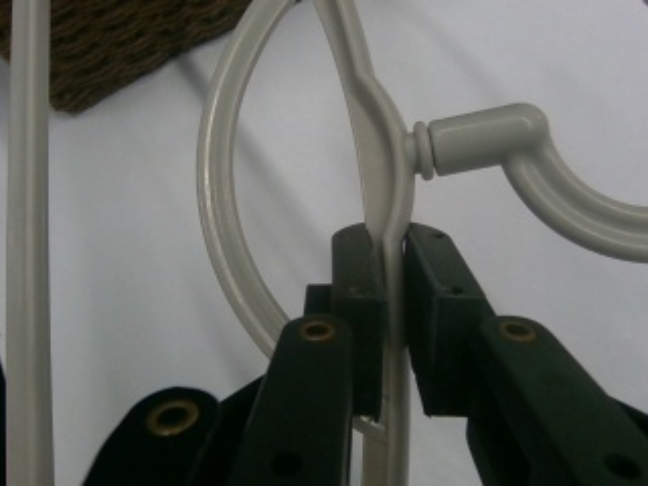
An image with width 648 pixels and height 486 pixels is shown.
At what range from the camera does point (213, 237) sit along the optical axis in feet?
0.31

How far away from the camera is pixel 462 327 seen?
0.231 feet

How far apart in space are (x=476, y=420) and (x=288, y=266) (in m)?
0.17

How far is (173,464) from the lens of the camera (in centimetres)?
5.0

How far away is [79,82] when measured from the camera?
10.70 inches

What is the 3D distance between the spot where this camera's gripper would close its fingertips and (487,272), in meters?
0.13

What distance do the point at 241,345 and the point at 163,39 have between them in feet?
0.64

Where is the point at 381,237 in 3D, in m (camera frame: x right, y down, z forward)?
(0.012, -0.001, 0.090)

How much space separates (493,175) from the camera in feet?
0.78

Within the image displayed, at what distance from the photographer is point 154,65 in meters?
0.29

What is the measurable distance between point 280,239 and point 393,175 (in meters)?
0.15

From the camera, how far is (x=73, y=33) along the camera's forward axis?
0.25 m

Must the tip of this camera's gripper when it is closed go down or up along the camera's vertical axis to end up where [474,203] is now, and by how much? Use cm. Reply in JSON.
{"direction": "up", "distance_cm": 2.8}

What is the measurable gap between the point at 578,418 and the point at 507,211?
19.4 centimetres

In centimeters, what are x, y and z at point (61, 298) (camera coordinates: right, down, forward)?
(-14.0, 3.0, 24.1)

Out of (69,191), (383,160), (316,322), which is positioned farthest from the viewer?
(69,191)

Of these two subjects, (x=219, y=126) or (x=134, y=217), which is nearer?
(x=219, y=126)

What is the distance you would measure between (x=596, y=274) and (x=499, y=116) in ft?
0.54

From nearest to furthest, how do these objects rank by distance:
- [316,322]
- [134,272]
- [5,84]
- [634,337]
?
[316,322] → [634,337] → [134,272] → [5,84]

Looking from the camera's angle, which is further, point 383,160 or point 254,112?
point 254,112

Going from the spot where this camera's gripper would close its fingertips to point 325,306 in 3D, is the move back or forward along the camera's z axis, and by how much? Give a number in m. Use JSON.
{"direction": "back", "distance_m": 0.028}

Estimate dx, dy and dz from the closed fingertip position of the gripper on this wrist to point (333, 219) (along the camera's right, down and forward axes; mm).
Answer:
(-9, -19, 127)

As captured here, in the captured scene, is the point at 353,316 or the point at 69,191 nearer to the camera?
the point at 353,316

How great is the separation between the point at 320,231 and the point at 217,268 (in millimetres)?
143

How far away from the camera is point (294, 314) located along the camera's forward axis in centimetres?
22.2

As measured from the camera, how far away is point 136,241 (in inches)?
9.77

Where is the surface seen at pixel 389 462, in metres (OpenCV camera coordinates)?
(0.013, 0.042, 0.084)
